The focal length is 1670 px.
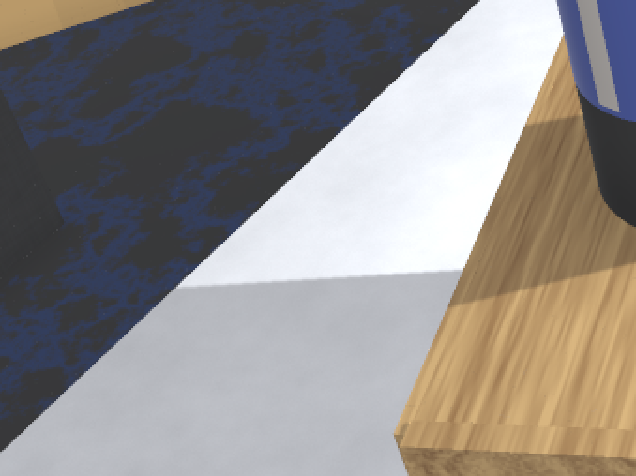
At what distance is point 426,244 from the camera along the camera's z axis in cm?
77.1

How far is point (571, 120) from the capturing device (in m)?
0.53

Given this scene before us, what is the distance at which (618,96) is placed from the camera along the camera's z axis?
17.59 inches

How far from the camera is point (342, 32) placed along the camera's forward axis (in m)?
2.90

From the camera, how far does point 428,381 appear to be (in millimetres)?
450
